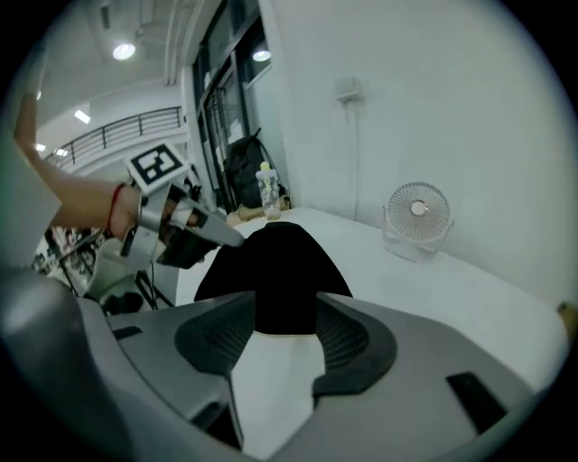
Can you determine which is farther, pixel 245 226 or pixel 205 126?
pixel 205 126

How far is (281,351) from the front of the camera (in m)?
0.150

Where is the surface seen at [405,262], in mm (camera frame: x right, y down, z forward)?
(287, 84, 263)

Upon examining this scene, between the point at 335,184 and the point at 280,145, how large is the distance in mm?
857

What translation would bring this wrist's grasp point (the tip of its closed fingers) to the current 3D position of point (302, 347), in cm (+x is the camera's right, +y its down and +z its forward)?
(2.9, 11.4, 4.5)

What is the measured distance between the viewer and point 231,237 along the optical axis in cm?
18.1

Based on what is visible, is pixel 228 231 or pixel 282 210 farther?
pixel 282 210

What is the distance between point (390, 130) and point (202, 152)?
405.4cm

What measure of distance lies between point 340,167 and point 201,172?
12.321 feet

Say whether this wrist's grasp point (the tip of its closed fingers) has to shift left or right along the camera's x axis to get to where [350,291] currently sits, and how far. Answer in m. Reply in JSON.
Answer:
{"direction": "right", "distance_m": 0.128}

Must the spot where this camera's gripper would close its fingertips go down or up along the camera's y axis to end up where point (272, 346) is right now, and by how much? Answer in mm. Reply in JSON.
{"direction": "down", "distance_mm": 117}

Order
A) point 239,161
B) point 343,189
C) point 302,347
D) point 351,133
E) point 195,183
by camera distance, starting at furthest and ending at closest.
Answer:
point 195,183, point 239,161, point 343,189, point 351,133, point 302,347

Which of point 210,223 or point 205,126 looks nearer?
point 210,223

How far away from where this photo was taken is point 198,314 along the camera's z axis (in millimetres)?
51

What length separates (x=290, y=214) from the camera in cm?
65.1

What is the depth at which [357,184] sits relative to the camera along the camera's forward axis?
493 mm

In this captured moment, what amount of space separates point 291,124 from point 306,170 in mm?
251

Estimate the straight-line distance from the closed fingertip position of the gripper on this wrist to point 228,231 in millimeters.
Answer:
112

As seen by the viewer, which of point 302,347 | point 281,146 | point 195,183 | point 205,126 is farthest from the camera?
point 195,183

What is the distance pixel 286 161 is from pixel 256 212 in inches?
12.98

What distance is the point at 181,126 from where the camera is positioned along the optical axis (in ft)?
9.076

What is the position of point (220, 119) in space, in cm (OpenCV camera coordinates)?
(-106.1, -173.3, 172.3)

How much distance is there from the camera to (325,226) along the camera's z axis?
1.596 feet

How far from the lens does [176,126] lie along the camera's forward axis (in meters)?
2.708

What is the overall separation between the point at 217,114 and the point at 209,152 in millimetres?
1344

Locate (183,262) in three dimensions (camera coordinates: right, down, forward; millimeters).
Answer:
(-151, 51, 169)

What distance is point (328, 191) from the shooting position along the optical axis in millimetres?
605
